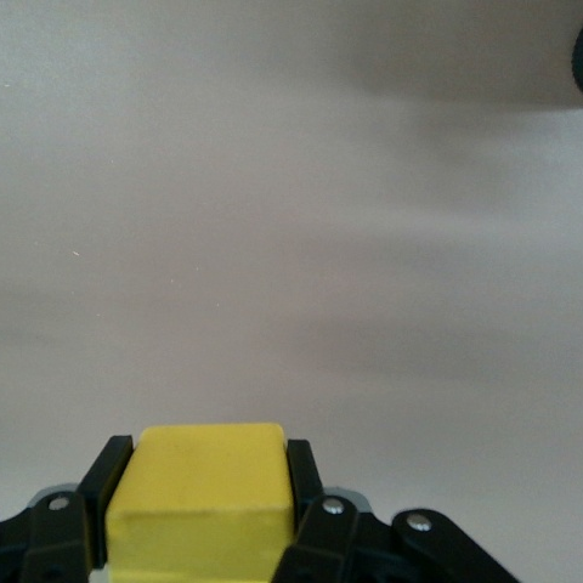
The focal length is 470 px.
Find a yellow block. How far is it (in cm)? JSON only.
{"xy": [201, 510], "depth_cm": 11.7}
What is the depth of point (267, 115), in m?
0.439
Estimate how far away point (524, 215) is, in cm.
47.7
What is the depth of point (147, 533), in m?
0.116
